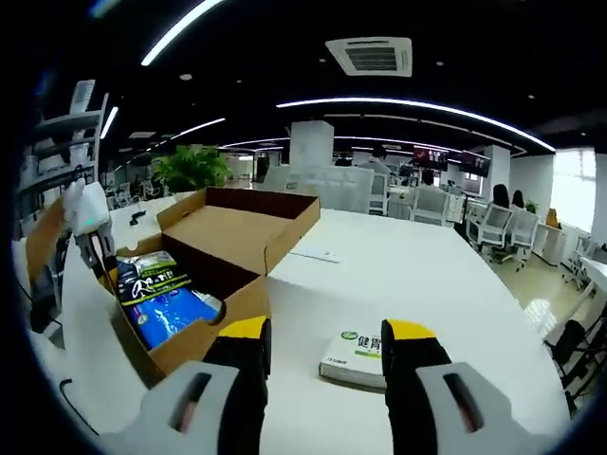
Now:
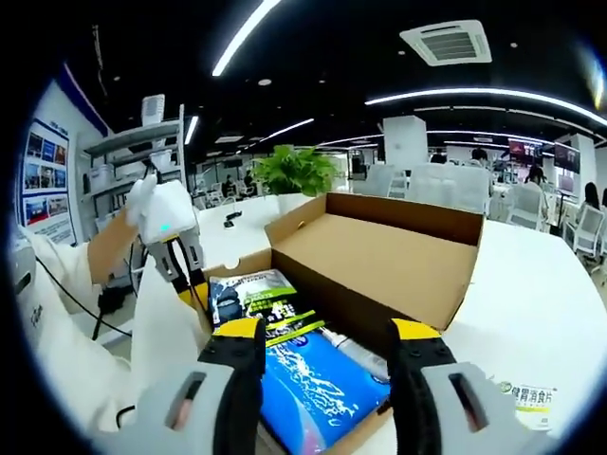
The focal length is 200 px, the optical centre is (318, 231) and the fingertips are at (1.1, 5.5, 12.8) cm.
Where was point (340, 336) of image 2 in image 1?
[207, 295]
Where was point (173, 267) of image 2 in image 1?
[93, 255]
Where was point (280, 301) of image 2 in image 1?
[164, 269]
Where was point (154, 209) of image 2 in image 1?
[82, 207]
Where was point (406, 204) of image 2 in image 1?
[266, 193]
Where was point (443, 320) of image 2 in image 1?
[266, 269]
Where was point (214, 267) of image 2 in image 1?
[120, 249]
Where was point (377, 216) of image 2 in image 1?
[245, 205]
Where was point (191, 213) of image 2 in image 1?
[106, 210]
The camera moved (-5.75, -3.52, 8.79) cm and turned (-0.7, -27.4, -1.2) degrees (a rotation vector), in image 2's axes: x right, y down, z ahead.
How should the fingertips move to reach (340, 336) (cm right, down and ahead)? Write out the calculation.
Match in image 1: (207, 295)
Lens distortion: significant, but it mostly cancels in the depth
With the camera's turn undone = (207, 295) rotated by (0.7, 27.4, 1.2) degrees = (311, 283)
Shift in y = 283 − 336 = -53 px
Pixels from centre = 283 − 231 = 52 px
Depth = (focal length × move down − pixels from centre × move ahead) / shift = (200 × (-3.52) − 52 × 8.79) / (-53) = (-704 − 457.08) / (-53) = -1161.08 / (-53) = 21.9 cm
Right of the camera ≈ 2.7 cm
Down from the camera ≈ 12.9 cm
Offset = (right, down, depth) − fingertips = (2.7, 12.9, 21.9) − (1.1, 5.5, 12.8) = (1.6, 7.4, 9.1) cm
Would closing now pinch that exact spot? no
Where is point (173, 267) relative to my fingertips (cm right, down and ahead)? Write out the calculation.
Match in image 1: (93, 255)
Lens distortion: too large to triangulate
Depth ≈ 21.4 cm
Right of the camera ≈ -19.8 cm
Down from the camera ≈ 4.9 cm
Offset = (right, down, depth) − fingertips = (-19.8, 4.9, 21.4) − (1.1, 5.5, 12.8) = (-20.9, -0.6, 8.6) cm
Would closing now pinch that exact spot? no
